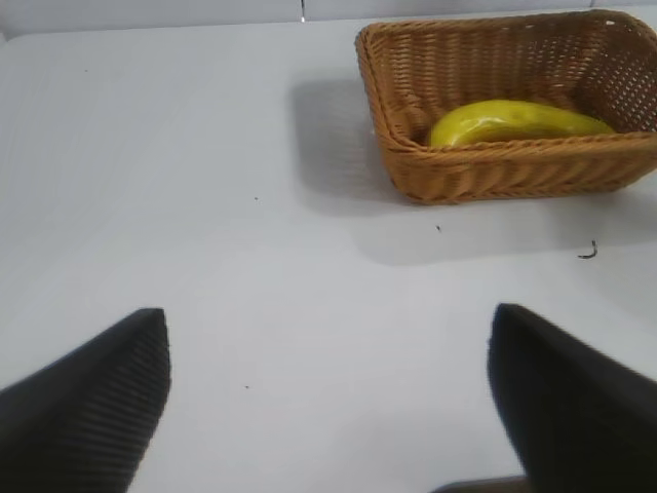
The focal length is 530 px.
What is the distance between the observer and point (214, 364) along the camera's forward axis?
1.133 ft

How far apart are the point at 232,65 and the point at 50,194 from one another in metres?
0.224

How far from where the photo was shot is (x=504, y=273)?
0.397 meters

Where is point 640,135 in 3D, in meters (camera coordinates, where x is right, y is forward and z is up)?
(0.216, 0.379, 0.069)

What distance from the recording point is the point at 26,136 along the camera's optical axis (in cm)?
47.1

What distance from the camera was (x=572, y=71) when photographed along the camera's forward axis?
1.681 feet

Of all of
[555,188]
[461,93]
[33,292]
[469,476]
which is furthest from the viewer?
[461,93]

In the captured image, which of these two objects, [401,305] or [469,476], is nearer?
[469,476]

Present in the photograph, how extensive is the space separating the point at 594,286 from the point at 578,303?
0.074 ft

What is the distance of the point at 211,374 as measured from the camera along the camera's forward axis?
1.119 ft

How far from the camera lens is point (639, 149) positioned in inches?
15.00

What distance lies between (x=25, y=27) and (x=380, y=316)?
0.502 metres

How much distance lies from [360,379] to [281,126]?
253 mm

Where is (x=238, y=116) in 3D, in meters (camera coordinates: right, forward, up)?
(-0.090, 0.499, 0.109)

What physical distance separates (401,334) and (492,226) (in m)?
0.124

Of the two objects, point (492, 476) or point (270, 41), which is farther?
point (270, 41)

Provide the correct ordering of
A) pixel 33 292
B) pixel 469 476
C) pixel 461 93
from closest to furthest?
pixel 469 476 → pixel 33 292 → pixel 461 93

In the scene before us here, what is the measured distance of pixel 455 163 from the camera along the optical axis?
365 mm

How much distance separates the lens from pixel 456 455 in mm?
319

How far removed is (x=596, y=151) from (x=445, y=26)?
0.579 ft

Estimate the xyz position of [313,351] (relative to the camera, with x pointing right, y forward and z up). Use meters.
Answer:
(-0.014, 0.353, -0.079)

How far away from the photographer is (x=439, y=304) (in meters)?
0.379

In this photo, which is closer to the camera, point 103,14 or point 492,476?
point 492,476
